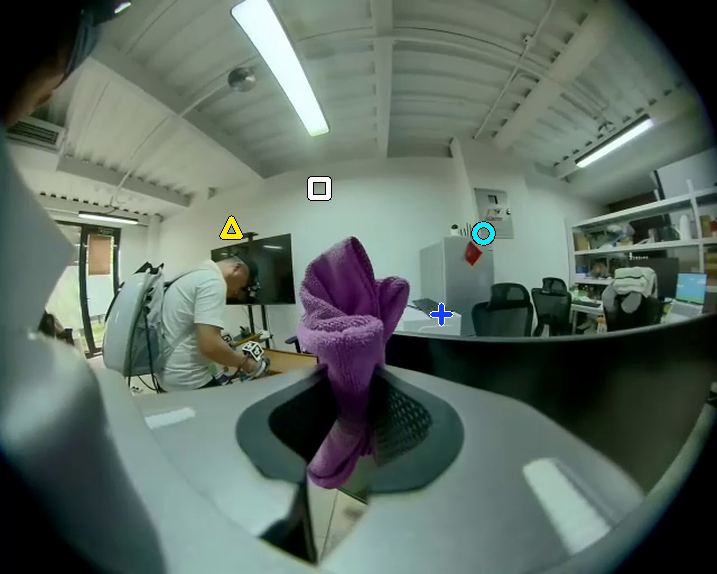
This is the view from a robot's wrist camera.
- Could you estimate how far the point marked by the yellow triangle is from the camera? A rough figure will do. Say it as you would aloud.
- one hundred ninety-seven centimetres
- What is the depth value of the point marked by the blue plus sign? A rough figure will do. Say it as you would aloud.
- seventy-five centimetres
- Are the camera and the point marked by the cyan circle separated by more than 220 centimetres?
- no
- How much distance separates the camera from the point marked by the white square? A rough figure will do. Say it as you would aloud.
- one hundred eighty-one centimetres
